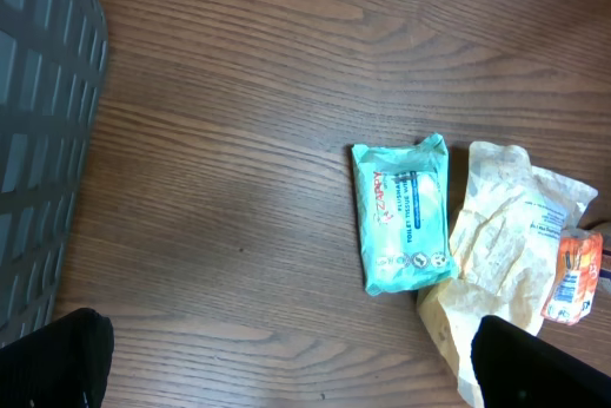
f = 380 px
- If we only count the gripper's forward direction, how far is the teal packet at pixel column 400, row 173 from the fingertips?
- about 21.2 centimeters
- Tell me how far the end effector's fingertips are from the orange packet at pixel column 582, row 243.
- about 31.9 centimeters
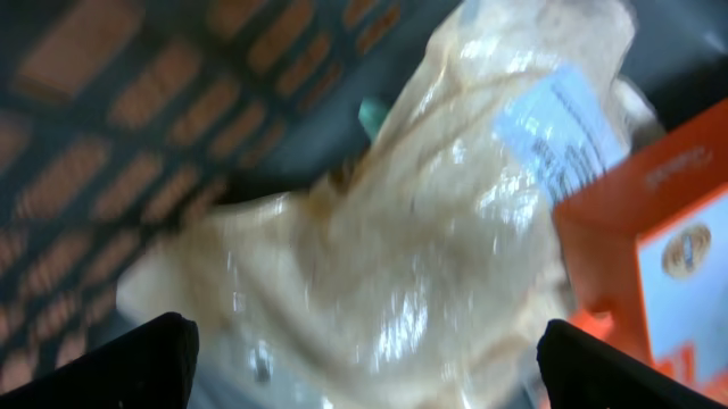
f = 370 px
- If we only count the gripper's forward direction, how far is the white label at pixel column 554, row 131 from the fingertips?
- about 4.9 centimeters
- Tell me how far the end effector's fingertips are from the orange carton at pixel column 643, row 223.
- about 8.3 centimeters
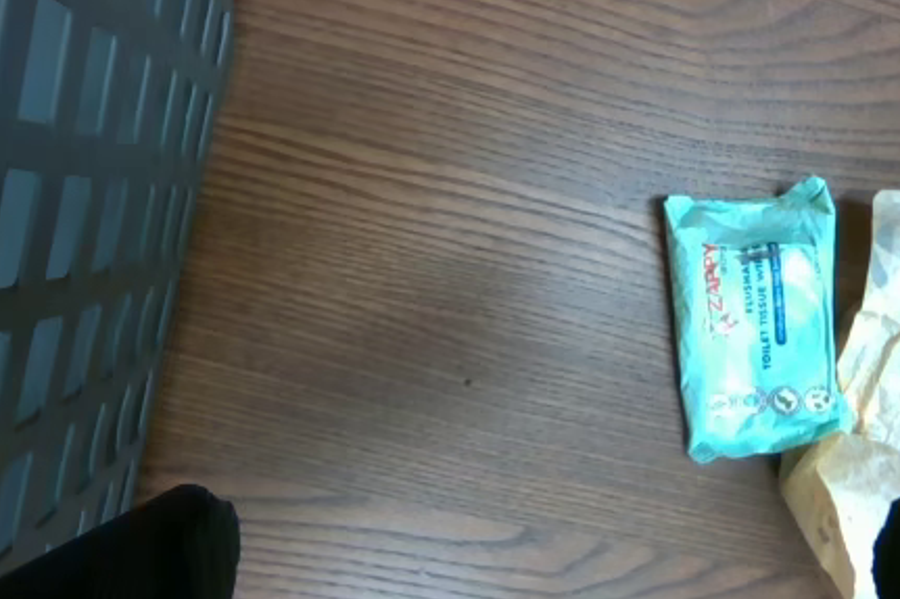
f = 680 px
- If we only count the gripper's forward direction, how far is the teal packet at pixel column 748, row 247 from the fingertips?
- about 21.2 centimeters
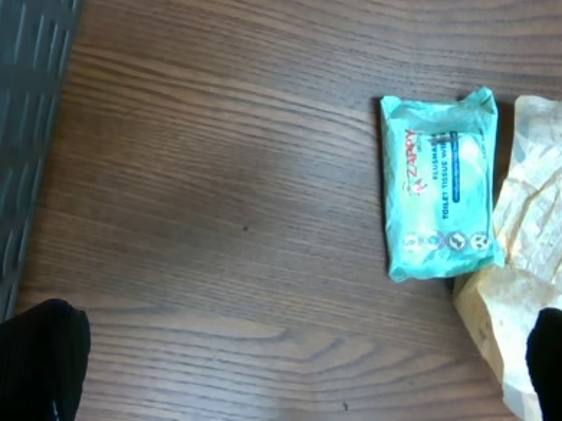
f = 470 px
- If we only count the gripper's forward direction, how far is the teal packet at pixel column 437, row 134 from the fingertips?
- about 21.5 centimeters
